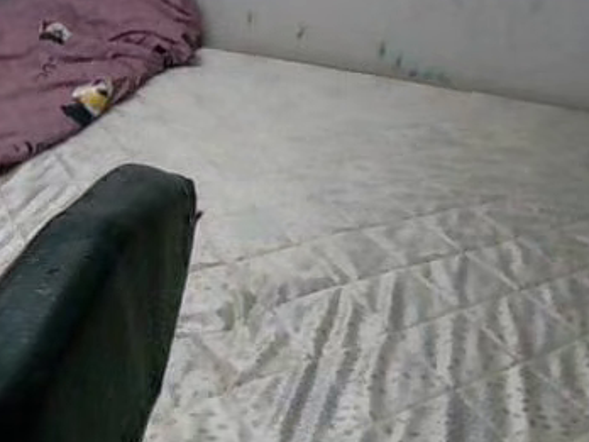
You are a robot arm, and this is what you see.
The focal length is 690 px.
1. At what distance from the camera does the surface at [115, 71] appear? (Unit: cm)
123.0 centimetres
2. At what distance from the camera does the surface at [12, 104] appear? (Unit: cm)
108.9 centimetres
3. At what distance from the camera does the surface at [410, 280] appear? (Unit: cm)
79.6 centimetres
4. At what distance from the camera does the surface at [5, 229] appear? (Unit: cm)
84.4 centimetres
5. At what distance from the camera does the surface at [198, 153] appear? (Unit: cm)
105.0 centimetres
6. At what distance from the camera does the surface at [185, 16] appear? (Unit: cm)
142.1 centimetres
